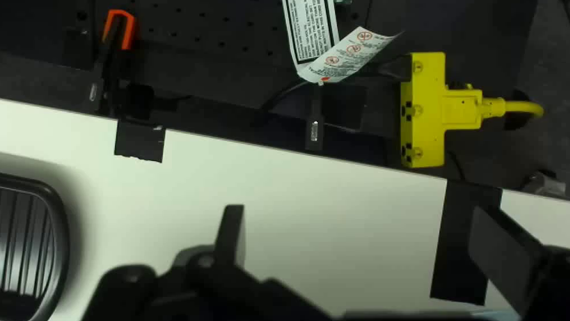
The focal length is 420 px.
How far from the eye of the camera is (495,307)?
15.91 inches

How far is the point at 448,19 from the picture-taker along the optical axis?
424 millimetres

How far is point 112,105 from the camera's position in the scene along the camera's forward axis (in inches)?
17.01

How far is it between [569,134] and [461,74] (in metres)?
0.929

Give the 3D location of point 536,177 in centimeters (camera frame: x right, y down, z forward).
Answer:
(65.6, 4.5, 111.4)

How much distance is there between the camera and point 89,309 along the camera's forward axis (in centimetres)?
9.5

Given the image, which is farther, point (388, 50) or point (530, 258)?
point (388, 50)

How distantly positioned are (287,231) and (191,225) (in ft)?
0.313

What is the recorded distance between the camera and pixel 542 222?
400 mm

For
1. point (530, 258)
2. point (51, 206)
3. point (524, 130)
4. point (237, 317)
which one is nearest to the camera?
point (237, 317)

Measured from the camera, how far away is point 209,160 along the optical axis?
41.1 centimetres

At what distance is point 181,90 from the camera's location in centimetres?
45.3

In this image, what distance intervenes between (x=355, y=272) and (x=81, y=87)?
1.081 m

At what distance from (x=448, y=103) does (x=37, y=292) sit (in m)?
0.450

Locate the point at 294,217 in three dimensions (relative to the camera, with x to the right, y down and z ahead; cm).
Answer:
(0.9, 5.6, 40.9)

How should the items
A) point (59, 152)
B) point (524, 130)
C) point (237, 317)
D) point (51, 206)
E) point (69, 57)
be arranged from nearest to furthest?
point (237, 317) → point (51, 206) → point (59, 152) → point (69, 57) → point (524, 130)

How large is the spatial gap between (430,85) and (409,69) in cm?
2.5

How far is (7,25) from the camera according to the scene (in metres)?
0.457

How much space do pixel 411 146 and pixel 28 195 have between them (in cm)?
38.3

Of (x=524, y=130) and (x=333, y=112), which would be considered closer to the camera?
(x=333, y=112)

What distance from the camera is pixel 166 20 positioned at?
43.9cm

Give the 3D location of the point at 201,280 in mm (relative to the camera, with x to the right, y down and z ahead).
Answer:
(-22, 31, 107)

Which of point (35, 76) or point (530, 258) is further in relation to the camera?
point (35, 76)
